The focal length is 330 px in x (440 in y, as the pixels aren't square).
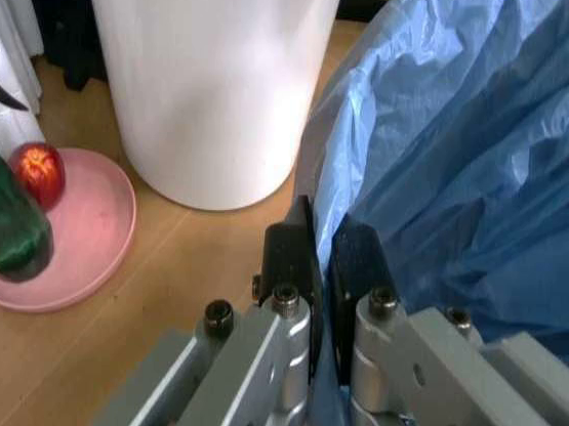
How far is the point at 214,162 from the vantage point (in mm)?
490

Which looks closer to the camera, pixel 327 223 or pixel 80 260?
pixel 327 223

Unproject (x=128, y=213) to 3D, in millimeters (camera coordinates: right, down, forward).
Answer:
(-236, 1, 502)

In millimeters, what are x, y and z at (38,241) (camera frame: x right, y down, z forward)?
(-320, 28, 429)

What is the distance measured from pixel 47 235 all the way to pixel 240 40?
0.323 meters

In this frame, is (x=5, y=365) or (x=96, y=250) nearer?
(x=5, y=365)

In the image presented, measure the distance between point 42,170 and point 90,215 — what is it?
75 mm

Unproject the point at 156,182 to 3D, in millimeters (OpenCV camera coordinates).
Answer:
(-207, -37, 536)

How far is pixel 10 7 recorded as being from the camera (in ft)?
1.749

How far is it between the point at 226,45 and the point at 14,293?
355mm

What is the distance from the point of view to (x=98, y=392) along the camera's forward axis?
40.0cm

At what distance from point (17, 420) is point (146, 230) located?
8.97 inches

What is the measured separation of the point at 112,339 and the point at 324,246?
412 mm

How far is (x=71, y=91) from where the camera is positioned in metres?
0.616

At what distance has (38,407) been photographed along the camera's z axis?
1.251 feet

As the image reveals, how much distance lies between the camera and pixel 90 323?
0.436 metres

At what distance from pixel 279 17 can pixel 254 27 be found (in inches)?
1.14

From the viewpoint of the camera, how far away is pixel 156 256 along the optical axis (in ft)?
1.640

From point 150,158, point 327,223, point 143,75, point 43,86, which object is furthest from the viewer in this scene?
point 43,86

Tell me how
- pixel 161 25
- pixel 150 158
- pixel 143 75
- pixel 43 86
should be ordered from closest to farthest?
pixel 161 25 → pixel 143 75 → pixel 150 158 → pixel 43 86

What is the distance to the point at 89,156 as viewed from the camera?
52.0 centimetres

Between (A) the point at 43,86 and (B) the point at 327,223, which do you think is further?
(A) the point at 43,86

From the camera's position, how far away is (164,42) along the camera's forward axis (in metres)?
0.382
